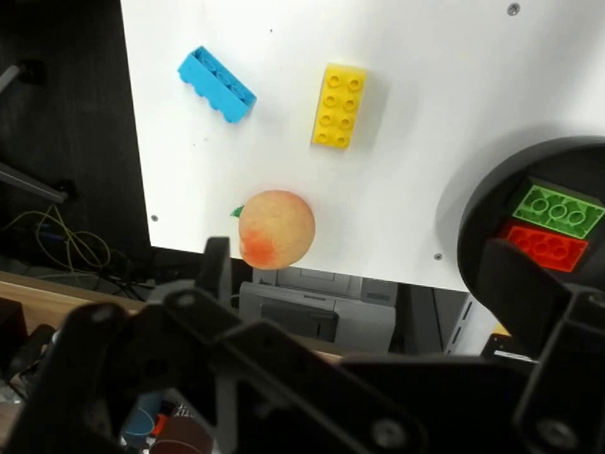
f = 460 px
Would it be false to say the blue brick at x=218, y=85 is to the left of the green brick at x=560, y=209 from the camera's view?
No.

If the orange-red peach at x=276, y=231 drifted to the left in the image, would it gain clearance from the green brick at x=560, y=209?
Yes.

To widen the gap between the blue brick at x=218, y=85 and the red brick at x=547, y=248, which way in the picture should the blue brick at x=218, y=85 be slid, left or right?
Left.

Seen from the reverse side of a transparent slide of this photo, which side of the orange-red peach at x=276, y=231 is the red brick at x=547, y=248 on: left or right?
Left.

